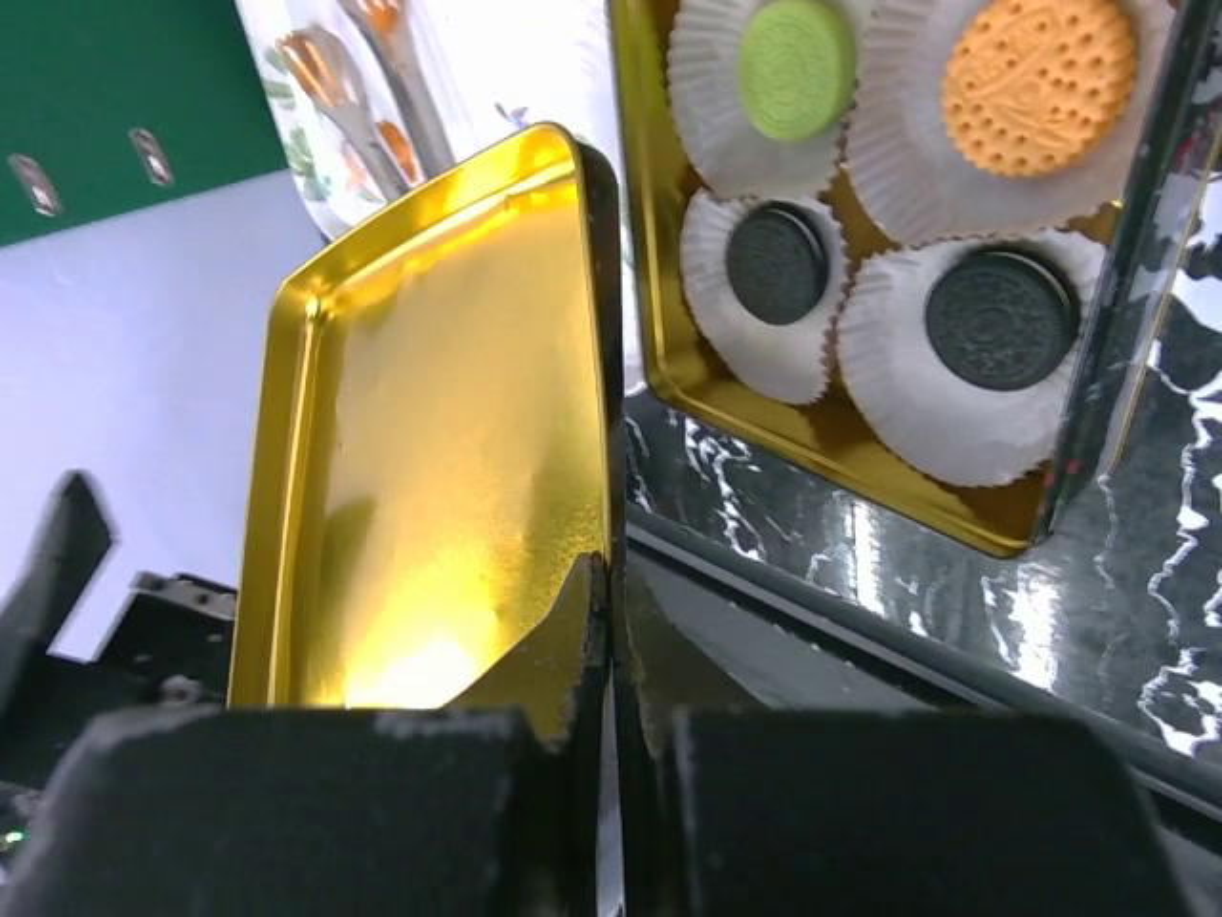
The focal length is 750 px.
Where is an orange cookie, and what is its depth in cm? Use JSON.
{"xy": [1037, 85], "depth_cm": 19.4}
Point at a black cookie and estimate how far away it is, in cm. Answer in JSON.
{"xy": [999, 310], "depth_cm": 22.8}
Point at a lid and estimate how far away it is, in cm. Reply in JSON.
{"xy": [430, 482], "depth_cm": 21.7}
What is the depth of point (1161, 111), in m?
0.150
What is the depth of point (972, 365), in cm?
24.4
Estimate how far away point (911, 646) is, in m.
0.360
